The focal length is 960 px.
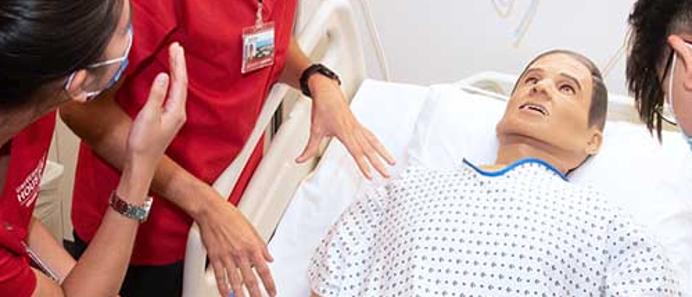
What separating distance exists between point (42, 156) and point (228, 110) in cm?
38

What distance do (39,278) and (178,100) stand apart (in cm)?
31

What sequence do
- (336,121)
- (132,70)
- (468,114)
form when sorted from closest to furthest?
(132,70) < (336,121) < (468,114)

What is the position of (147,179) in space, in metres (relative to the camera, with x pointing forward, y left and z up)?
(1.41, 0.29, -0.04)

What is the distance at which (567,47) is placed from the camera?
2.49m

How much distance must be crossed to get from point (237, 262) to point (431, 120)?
0.79 m

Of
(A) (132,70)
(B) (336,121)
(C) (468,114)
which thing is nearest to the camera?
(A) (132,70)

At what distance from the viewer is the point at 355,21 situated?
8.34 feet

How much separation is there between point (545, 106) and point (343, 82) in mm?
520

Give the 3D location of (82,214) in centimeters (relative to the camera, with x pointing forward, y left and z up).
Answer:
(187, 50, -12)

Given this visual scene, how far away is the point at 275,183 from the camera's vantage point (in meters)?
2.01

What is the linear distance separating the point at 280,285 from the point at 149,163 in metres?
0.67

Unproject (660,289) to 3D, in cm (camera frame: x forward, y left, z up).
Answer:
(172, -56, -25)

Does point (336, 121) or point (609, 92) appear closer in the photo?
point (336, 121)

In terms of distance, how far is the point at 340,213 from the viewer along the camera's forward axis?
213 centimetres

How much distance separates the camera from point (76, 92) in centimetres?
127

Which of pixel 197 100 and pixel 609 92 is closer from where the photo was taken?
pixel 197 100

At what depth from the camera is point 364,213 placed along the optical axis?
198cm

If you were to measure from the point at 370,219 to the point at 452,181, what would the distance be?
0.61 ft

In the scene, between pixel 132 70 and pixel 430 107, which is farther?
pixel 430 107

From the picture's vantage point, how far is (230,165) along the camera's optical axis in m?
1.87

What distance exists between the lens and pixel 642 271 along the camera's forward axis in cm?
175

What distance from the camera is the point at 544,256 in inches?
68.1
